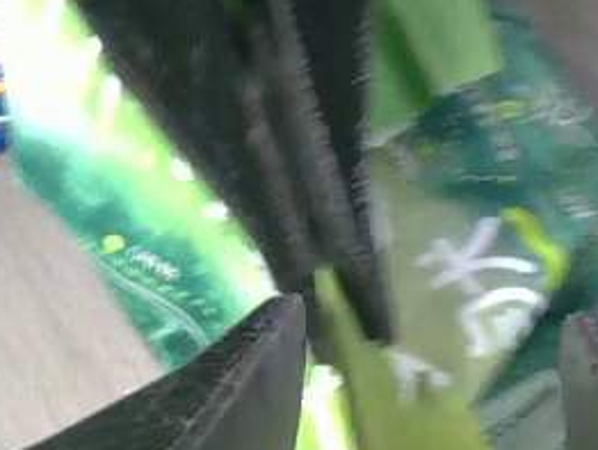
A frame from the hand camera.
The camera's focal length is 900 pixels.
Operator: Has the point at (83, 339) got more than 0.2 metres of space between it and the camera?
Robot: yes
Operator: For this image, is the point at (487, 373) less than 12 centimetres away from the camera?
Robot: no
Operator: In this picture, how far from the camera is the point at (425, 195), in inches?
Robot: roughly 7.9 inches
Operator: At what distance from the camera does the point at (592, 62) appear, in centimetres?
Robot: roughly 32.4 centimetres
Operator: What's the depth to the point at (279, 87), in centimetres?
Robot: roughly 13.4 centimetres
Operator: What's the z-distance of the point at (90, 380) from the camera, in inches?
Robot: roughly 16.1 inches
